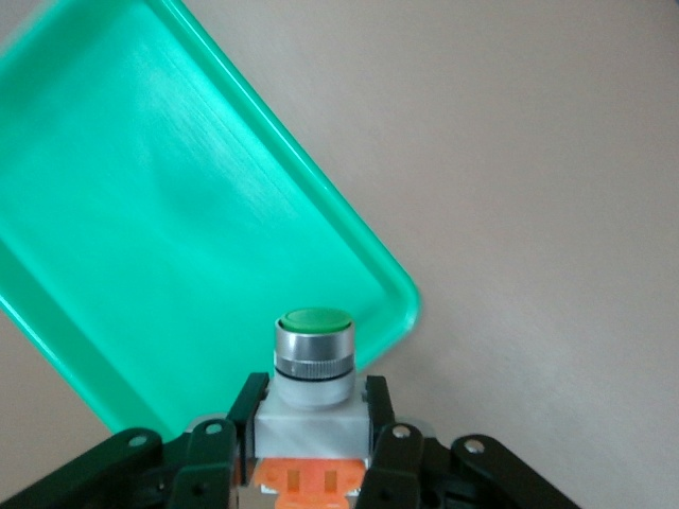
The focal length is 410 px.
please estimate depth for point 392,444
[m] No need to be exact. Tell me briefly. Depth: 0.11 metres.
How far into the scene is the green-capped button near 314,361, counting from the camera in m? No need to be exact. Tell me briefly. Roughly 0.13 metres from the viewpoint.
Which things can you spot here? There is a green tray, a green-topped push button with a silver and white body, an orange plastic piece and a black gripper.
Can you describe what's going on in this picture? A black gripper at the bottom of the view holds a push button with a green top, a silver ring and a white base. Behind it, a green tray with a raised rim and rounded corner lies at an angle on a plain greyish-beige surface. The tray looks empty in the part that can be seen.
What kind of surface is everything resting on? A plain greyish-beige surface
